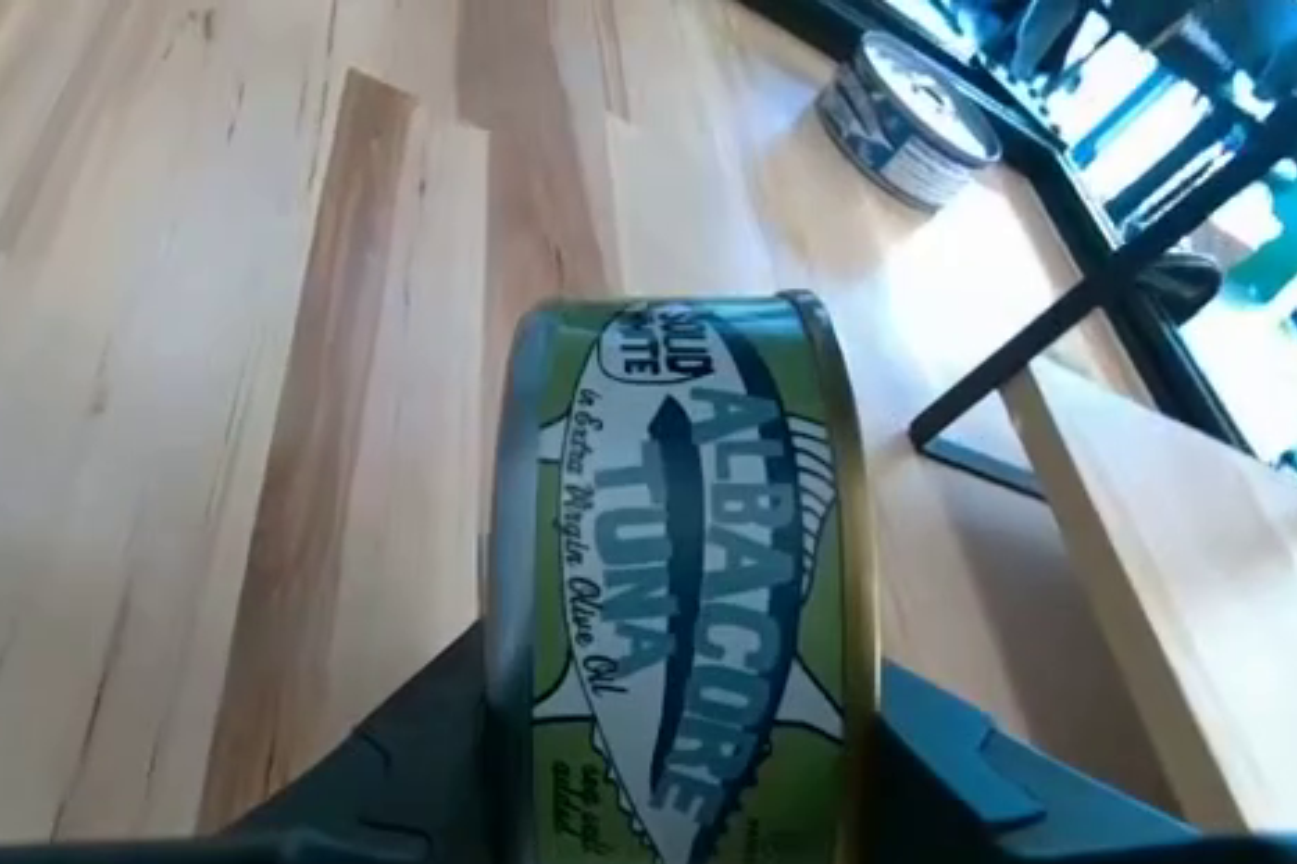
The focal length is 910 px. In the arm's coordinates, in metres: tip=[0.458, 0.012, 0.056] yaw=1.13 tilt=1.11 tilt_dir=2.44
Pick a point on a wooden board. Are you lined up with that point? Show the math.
Wooden board: at (1276, 643)
Where the gripper would land if it went straight down: (459, 820)
Error right in the image ≈ 0.221 m
Error up in the image ≈ 0.075 m
Image right, in the arm's axes = (cos(yaw), sin(yaw)) = (cos(1.13), sin(1.13)) = (0.427, 0.904)
Image up, in the arm's axes = (-sin(yaw), cos(yaw)) = (-0.904, 0.427)
Move = error right · image right + error up · image up = 0.221 · (0.427, 0.904) + 0.075 · (-0.904, 0.427) = (0.027, 0.232) m
Goal = tip + move = (0.458, 0.012) + (0.027, 0.232) = (0.485, 0.244) m
Distance to move = √(0.027² + 0.232²) = 0.234 m
Lined up (within 0.02 m)? 0.234 ≥ 0.02, so no
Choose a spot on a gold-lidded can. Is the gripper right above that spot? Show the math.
Gold-lidded can: at (679, 559)
Where the gripper would land if it went straight down: (459, 820)
Error right in the image ≈ -0.017 m (measured parallel to the ground, though from here the point appears right of the landing spot)
Error up in the image ≈ -0.010 m (measured parallel to the ground, though from here the point appears above the landing spot)
Image right, in the arm's axes = (cos(yaw), sin(yaw)) = (cos(1.13), sin(1.13)) = (0.427, 0.904)
Image up, in the arm's axes = (-sin(yaw), cos(yaw)) = (-0.904, 0.427)
Move = error right · image right + error up · image up = -0.017 · (0.427, 0.904) + (-0.010) · (-0.904, 0.427) = (0.002, -0.020) m
Goal = tip + move = (0.458, 0.012) + (0.002, -0.020) = (0.460, -0.008) m
Distance to move = √(0.002² + (-0.020)²) = 0.02010 m
Lined up (within 0.02 m)? 0.02010 ≥ 0.02, so no
